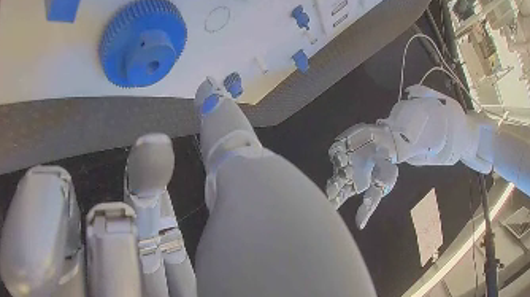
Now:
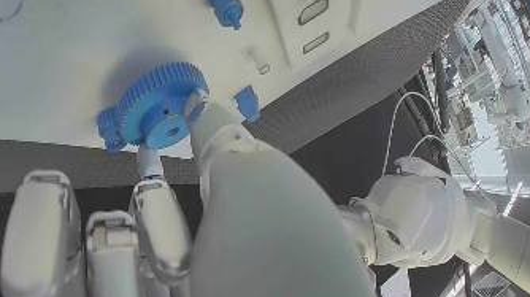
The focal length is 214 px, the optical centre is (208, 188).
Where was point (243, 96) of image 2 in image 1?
[297, 56]
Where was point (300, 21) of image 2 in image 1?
[332, 13]
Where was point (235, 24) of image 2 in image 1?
[305, 25]
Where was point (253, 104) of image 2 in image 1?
[303, 60]
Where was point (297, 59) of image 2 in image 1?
[330, 30]
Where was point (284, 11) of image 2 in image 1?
[324, 12]
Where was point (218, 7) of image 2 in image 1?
[298, 20]
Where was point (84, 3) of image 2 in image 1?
[245, 23]
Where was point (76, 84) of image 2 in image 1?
[224, 60]
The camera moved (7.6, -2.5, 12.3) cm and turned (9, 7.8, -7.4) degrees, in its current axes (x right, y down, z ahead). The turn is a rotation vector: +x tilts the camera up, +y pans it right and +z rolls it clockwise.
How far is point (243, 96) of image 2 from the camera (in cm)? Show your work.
Match in image 1: (297, 56)
Lens distortion: too large to triangulate
Depth by eye ≈ 19.2 cm
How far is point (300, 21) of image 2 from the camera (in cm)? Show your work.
Match in image 1: (332, 13)
Lens distortion: too large to triangulate
Depth by eye ≈ 12.2 cm
